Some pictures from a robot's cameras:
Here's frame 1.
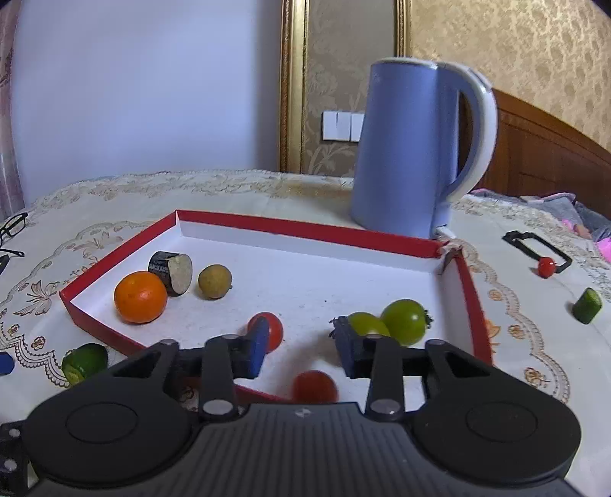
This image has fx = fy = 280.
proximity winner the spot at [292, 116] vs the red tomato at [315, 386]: the red tomato at [315, 386]
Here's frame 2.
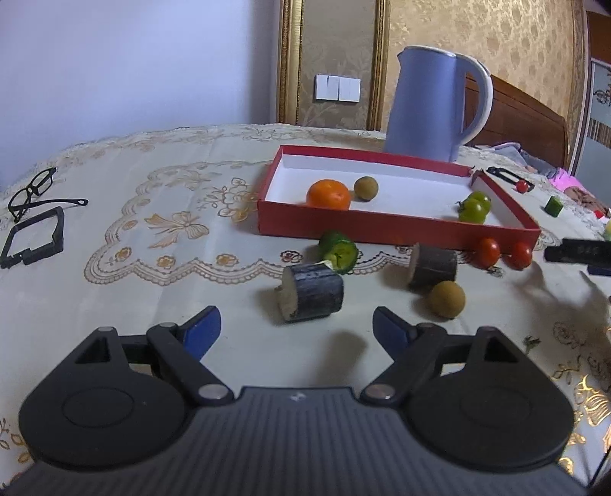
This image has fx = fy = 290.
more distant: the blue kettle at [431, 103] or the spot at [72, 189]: the blue kettle at [431, 103]
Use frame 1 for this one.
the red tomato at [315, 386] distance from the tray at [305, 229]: 17.9 centimeters
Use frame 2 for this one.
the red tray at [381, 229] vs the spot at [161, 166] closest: the red tray at [381, 229]
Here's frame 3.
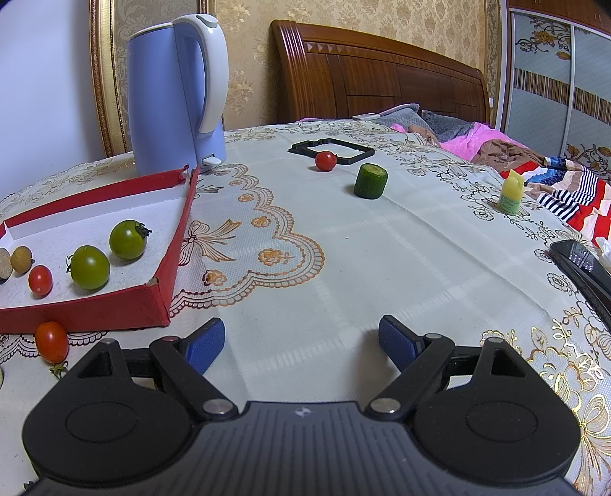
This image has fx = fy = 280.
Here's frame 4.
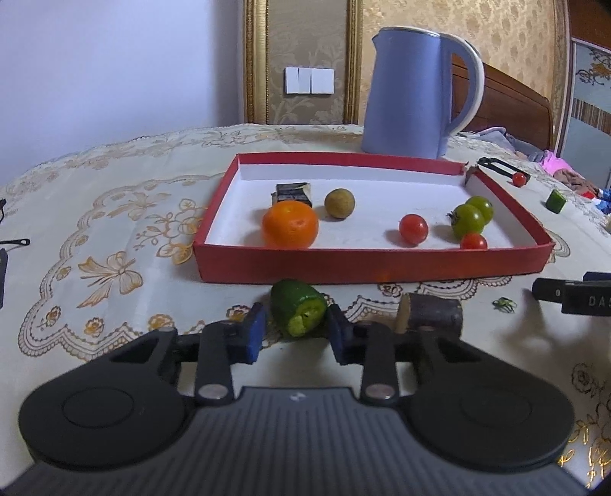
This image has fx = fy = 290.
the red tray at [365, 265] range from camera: 18.3 centimeters
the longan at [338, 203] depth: 25.3 centimeters
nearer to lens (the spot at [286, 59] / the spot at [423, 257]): the spot at [423, 257]
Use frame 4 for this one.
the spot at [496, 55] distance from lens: 108.1 centimeters
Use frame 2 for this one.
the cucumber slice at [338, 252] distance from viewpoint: 21.3 centimeters
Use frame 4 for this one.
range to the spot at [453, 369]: 6.3 centimeters
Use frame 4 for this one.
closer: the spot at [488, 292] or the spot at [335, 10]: the spot at [488, 292]
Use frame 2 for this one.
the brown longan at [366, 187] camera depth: 31.2 centimeters
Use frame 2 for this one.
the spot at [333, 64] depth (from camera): 84.2 centimeters
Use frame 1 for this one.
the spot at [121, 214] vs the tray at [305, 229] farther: the spot at [121, 214]
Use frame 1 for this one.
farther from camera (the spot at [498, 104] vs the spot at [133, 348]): the spot at [498, 104]
